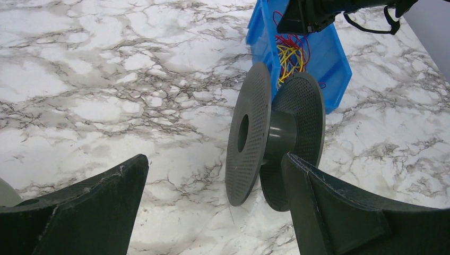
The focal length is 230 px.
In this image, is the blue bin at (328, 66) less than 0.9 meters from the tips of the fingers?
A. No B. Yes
B
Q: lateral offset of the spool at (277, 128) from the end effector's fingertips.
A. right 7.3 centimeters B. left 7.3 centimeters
A
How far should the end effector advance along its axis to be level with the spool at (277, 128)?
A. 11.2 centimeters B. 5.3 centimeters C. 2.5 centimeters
A
